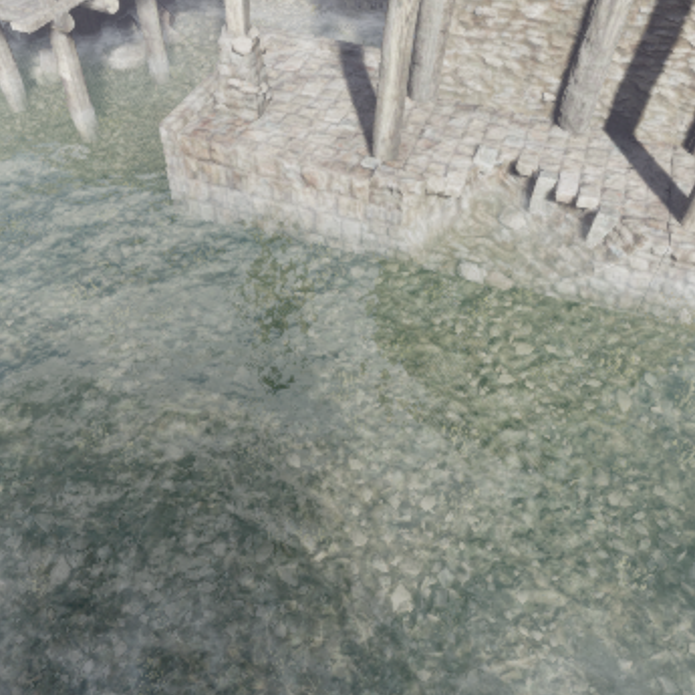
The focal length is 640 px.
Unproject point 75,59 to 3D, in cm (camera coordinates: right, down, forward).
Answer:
(-520, -547, 1238)

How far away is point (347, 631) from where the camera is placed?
6.85 m

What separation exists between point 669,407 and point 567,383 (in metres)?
1.36

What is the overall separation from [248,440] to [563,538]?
161 inches

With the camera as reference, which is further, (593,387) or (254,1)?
(254,1)

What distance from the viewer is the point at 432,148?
1059 centimetres

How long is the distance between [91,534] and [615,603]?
606cm

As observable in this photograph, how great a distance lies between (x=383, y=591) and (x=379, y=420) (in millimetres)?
2351

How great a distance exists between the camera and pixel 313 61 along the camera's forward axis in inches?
487

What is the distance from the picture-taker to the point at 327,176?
10163 millimetres

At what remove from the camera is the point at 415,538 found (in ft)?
24.9

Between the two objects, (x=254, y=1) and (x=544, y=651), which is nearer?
(x=544, y=651)

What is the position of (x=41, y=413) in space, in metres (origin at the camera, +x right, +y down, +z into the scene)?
(-4.23, 0.93, 8.79)

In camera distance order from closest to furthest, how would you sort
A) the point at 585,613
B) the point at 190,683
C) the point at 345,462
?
the point at 190,683, the point at 585,613, the point at 345,462

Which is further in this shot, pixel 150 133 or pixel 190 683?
pixel 150 133

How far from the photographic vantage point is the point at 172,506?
309 inches

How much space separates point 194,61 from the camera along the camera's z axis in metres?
14.9

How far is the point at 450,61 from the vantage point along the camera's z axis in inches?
440

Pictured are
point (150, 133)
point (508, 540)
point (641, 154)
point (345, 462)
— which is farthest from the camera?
point (150, 133)

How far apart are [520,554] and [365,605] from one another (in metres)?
1.91

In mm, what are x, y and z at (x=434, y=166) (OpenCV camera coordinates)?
(1353, -2831, 10266)

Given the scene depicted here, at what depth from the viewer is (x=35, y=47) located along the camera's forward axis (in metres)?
15.1

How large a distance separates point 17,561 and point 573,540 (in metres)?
6.48
